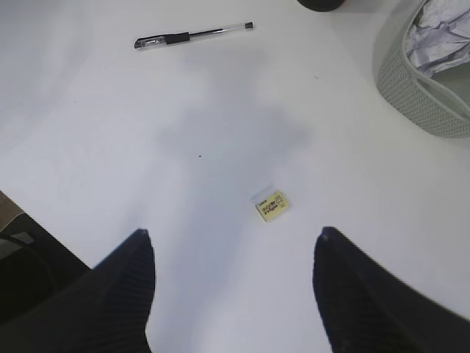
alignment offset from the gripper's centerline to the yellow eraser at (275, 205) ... Right by 5.2 cm, down by 14.1 cm
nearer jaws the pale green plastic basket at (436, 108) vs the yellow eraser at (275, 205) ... The yellow eraser
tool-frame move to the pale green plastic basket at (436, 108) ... Right by 22.1 cm, down by 3.5 cm, forward by 26.9 cm
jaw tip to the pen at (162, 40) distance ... 38.4 cm
